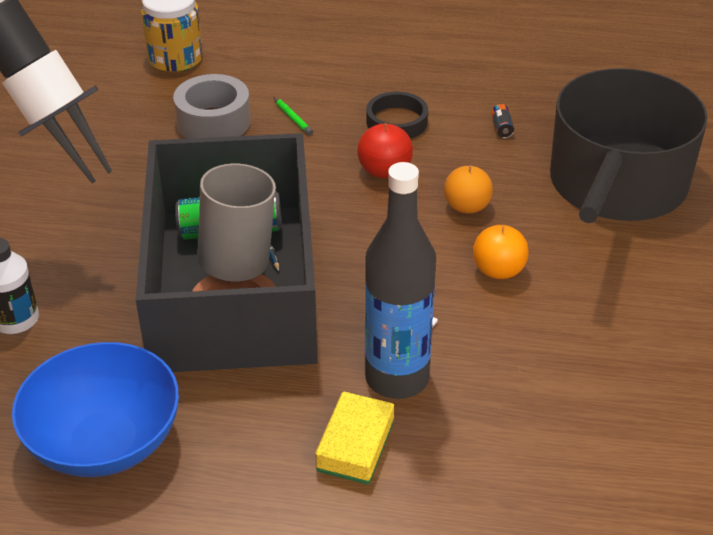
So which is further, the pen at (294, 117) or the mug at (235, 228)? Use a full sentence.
Of the pen at (294, 117) and the mug at (235, 228), the one with the larger depth is the pen.

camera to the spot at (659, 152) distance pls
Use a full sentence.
From the lens, the spot at (659, 152) is about 1.55 m away.

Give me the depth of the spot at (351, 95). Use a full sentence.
From the viewpoint of this photo, the spot at (351, 95) is 1.85 m away.

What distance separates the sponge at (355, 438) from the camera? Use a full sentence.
The distance from the camera to the sponge at (355, 438) is 1.30 m.

